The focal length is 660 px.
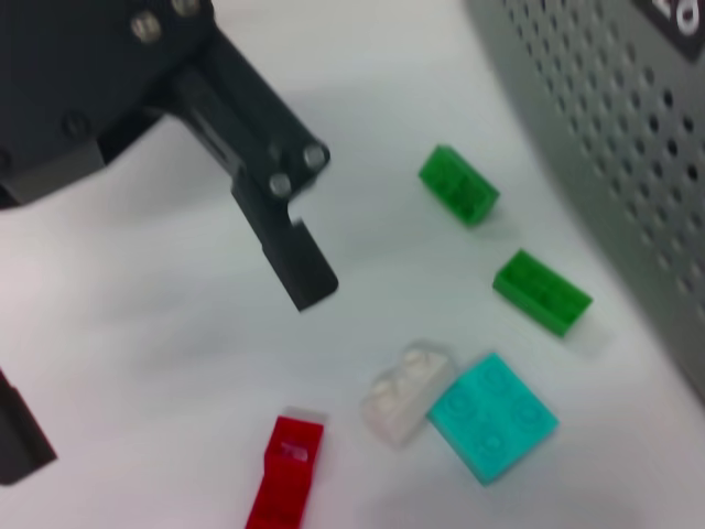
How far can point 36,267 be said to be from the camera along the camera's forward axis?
0.835 ft

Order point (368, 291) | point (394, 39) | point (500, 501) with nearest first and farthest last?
point (500, 501) < point (368, 291) < point (394, 39)

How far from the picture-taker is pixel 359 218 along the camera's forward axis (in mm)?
267

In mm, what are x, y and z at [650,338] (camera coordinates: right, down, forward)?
(102, 25, 236)

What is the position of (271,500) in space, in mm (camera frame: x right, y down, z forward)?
(-26, 69, 200)

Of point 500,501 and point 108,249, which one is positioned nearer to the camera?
point 500,501

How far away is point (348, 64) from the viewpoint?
1.022 ft

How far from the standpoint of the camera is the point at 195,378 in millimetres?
231

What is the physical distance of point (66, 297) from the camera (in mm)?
248

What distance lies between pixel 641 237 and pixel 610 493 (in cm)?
8.2

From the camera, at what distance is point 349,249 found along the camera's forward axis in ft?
0.849

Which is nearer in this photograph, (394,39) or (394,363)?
(394,363)

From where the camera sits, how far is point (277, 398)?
0.747ft

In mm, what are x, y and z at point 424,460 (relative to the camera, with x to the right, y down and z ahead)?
(21, 62, 217)

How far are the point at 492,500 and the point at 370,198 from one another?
124 millimetres

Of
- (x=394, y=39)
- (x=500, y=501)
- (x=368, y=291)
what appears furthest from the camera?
(x=394, y=39)

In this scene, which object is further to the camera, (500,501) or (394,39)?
(394,39)

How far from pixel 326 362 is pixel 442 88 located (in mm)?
142

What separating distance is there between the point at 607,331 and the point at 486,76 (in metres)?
0.130

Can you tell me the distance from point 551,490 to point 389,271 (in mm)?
94

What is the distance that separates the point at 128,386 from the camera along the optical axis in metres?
0.230

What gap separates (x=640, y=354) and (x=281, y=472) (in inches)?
5.14

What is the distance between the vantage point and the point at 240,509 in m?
0.208
